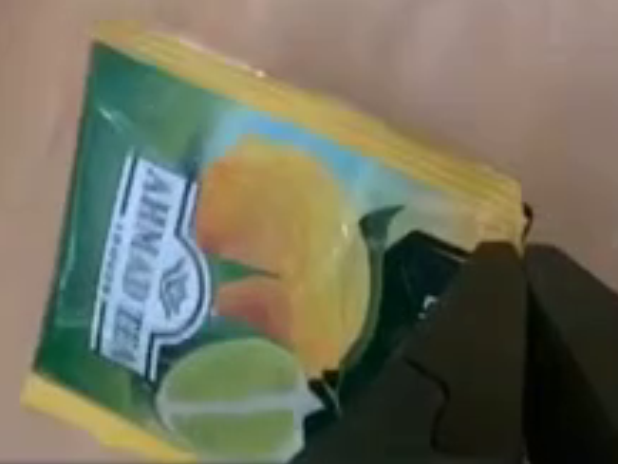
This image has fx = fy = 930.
How far off is the packet at [234, 294] from whoever took this picture? Answer in a sentence.
Looking through the camera, the packet at [234, 294] is about 12.4cm away.

How far off is the spot at pixel [511, 140] from whoever took this picture? Answer in a sentence.
Looking through the camera, the spot at pixel [511, 140] is about 13.5cm away.

How far off is the spot at pixel [334, 55] from whoever took this picture? Answer in a sentence.
Looking through the camera, the spot at pixel [334, 55] is about 14.0cm away.

How far off is the spot at pixel [405, 323] from whoever took this picture? Answer in a sentence.
Looking through the camera, the spot at pixel [405, 323] is about 11.6cm away.

How far off is the spot at pixel [149, 206] from whoever took this picture? Answer in a sentence.
Looking through the camera, the spot at pixel [149, 206] is about 12.7cm away.

How far off is the spot at pixel [519, 271] from whoever took this picture? Answer in a sentence.
Looking through the camera, the spot at pixel [519, 271] is about 9.4cm away.

So how far away from us is the spot at pixel [172, 385] in this picture? Answer in a sentence.
Measured from the camera, the spot at pixel [172, 385] is 12.8cm away.

